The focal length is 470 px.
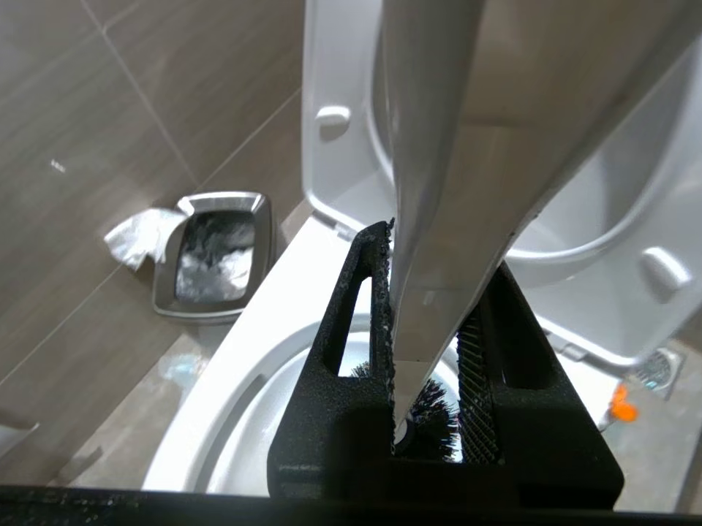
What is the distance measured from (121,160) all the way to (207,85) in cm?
17.6

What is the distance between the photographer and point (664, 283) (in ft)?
1.165

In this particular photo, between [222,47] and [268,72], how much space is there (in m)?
0.113

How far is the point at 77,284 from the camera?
0.733m

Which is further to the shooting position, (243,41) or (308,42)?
(243,41)

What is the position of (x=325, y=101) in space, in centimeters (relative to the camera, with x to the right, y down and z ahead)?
(-2.3, -15.0, 43.8)

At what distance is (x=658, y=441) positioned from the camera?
0.814 metres

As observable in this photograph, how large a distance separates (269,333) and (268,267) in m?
0.195

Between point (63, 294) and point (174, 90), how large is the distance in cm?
34.7

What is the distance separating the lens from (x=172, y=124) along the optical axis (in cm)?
72.8

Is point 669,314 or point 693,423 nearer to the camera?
point 669,314

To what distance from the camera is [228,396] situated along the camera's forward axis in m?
0.516

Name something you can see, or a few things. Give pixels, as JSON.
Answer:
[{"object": "handle", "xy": [431, 218]}]

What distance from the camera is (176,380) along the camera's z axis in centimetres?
95.3

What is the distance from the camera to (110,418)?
929 mm

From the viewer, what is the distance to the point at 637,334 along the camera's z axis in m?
0.414

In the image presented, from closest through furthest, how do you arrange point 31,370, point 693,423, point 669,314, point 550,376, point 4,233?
point 550,376, point 669,314, point 4,233, point 31,370, point 693,423

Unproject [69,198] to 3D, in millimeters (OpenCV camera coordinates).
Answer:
(-384, -88, 656)
